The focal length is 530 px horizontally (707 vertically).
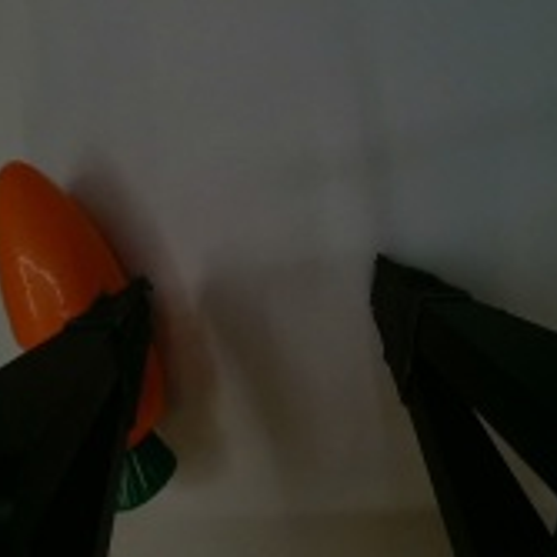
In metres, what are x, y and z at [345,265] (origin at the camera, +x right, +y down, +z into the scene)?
(0.019, -0.003, 0.153)

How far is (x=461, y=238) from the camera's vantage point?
0.469 feet

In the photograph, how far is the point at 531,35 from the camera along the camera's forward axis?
5.09 inches

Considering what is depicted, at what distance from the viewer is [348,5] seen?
0.454 feet

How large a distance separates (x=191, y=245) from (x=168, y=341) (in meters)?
0.03

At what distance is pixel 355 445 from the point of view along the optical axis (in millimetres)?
164

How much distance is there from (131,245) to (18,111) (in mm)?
53

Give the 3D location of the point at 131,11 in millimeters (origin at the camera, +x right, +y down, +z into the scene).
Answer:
(-45, -61, 153)

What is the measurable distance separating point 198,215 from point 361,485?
80 mm

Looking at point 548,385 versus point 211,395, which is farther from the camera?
point 211,395

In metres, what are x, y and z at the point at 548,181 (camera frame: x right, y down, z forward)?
(0.067, -0.018, 0.135)

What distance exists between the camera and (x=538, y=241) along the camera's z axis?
0.14m

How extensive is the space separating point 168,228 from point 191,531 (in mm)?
82

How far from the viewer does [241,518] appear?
0.18 m

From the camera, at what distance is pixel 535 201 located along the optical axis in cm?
13.7

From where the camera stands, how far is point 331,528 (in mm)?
171

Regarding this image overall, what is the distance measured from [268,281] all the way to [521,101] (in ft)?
0.25

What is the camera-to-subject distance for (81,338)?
106mm

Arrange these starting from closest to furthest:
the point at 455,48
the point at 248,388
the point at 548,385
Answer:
1. the point at 548,385
2. the point at 455,48
3. the point at 248,388

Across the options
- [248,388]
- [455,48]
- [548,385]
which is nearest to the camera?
[548,385]

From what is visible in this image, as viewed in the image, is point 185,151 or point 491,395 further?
point 185,151

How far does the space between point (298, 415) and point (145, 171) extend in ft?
0.24

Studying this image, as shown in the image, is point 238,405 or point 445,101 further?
point 238,405
